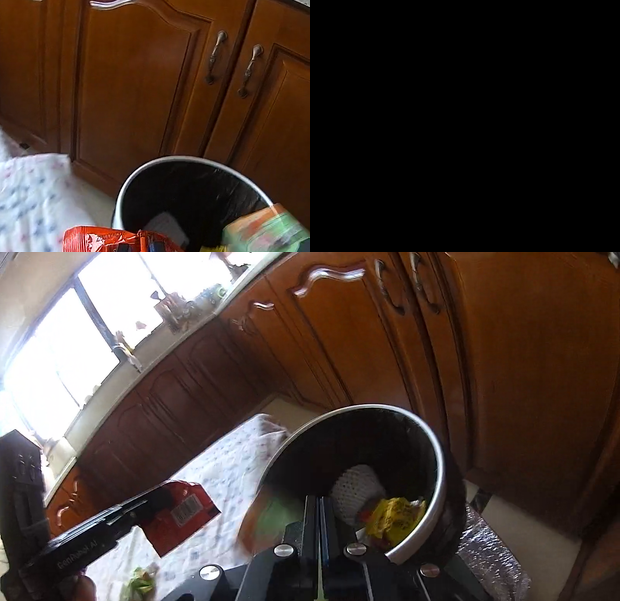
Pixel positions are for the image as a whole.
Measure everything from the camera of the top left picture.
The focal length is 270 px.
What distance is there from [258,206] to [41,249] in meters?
0.261

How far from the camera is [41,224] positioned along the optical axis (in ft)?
0.787

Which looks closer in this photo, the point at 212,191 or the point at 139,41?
the point at 212,191

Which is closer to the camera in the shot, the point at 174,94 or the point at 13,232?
the point at 13,232

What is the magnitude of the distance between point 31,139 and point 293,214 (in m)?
0.897

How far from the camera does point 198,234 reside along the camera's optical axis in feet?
1.193

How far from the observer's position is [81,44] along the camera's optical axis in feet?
2.136

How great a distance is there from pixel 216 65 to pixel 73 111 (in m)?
0.443

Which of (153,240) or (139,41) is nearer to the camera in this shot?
(153,240)

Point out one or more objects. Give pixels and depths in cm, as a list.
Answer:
- white round black-lined bin (192, 162): 33.9 cm

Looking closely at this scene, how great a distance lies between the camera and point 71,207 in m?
0.271

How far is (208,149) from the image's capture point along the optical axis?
59.0 centimetres

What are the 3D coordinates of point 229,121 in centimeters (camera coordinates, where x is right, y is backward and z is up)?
(15.1, -54.0, 1.3)

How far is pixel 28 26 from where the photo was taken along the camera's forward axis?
0.718 m

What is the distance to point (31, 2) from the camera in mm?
676

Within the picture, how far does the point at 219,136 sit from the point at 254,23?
0.246 metres

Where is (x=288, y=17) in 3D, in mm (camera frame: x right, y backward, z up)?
(230, -405, 200)

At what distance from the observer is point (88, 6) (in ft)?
1.950
